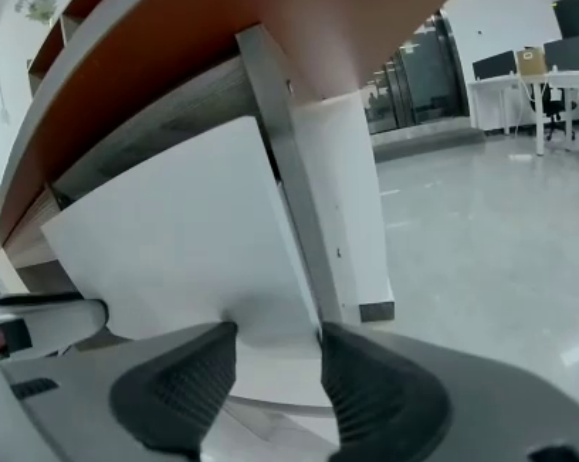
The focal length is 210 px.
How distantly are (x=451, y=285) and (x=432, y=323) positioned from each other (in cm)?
17.6

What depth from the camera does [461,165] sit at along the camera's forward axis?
4.639 ft

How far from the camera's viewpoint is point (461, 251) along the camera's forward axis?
28.35 inches

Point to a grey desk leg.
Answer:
[298,183]

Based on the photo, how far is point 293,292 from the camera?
3.56 inches

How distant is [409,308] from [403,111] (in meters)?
2.395

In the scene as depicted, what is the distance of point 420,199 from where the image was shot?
3.868ft

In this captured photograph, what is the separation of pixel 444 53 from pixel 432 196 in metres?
1.968

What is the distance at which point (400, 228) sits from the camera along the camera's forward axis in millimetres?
997

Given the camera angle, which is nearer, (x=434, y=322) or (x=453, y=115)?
(x=434, y=322)

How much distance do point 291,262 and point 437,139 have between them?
8.637ft

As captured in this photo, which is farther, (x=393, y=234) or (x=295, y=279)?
(x=393, y=234)

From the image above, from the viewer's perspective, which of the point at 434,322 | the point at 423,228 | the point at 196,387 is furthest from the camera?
the point at 423,228

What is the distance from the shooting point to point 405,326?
557mm

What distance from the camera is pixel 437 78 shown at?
1794 mm

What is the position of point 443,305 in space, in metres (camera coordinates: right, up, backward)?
(0.471, -0.231, -0.566)

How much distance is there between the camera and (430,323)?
0.534m

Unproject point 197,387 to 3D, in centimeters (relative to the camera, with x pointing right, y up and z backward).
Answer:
(-3.3, -5.9, -6.7)
